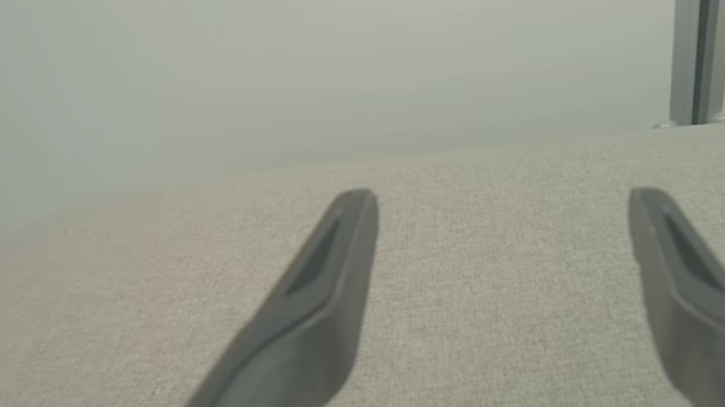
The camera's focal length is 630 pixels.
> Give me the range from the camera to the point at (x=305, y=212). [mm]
410 mm.
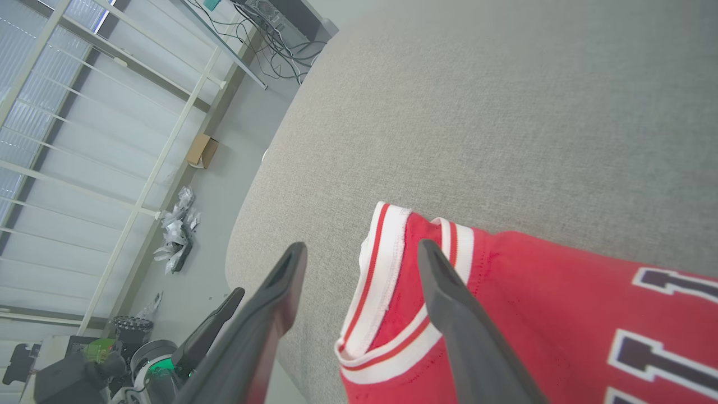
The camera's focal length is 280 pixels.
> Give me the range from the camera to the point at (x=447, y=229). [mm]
142 mm.
